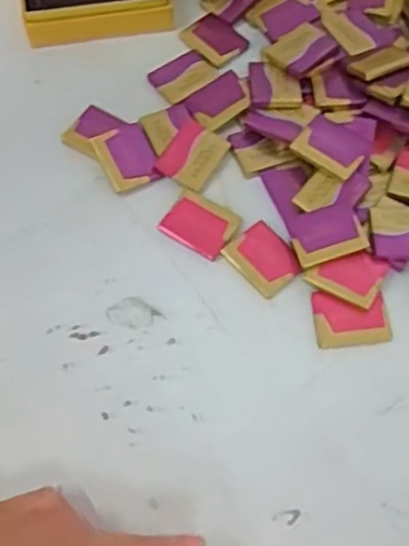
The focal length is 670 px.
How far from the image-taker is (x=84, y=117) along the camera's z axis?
42.4cm

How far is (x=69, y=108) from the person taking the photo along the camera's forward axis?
0.432 meters

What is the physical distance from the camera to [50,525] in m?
0.291

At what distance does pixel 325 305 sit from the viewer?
14.39 inches

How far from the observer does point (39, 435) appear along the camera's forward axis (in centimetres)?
34.7

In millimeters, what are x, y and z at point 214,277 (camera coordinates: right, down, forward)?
(6, 2, 379)

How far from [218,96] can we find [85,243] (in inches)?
5.06

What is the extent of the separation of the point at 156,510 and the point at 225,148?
21.2cm

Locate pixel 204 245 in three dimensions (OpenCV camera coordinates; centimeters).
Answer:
(0.0, -1.6, 38.6)

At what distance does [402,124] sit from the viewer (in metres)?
0.397

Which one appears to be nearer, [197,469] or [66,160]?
[197,469]

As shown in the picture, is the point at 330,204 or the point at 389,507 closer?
the point at 389,507

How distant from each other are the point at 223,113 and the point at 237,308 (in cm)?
13.1

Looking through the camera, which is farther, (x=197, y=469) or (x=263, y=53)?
(x=263, y=53)

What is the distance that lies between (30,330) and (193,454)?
0.111 m

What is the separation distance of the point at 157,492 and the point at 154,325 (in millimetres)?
87

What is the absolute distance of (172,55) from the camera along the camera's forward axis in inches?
17.72

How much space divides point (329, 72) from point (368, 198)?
95 mm

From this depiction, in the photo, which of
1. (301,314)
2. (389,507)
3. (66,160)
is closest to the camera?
(389,507)

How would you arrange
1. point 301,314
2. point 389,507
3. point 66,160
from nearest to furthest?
point 389,507 → point 301,314 → point 66,160

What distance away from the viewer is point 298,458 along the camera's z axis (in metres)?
0.335

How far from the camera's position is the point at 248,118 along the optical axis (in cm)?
41.2

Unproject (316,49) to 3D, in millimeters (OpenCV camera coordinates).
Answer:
(71, -142, 418)
